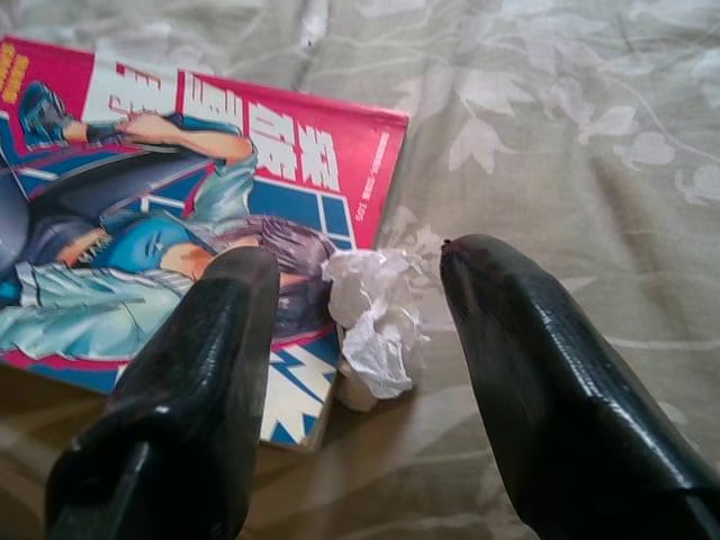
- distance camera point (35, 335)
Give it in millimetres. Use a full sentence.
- Point (35, 335) sits 151 mm from the camera.
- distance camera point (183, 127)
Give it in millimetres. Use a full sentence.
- Point (183, 127) sits 202 mm from the camera.
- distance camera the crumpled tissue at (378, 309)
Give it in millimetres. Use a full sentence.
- The crumpled tissue at (378, 309) sits 142 mm from the camera.
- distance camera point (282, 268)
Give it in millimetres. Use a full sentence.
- Point (282, 268) sits 168 mm from the camera.
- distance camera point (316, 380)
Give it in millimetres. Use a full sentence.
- Point (316, 380) sits 147 mm from the camera.
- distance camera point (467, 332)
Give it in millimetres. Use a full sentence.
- Point (467, 332) sits 99 mm from the camera.
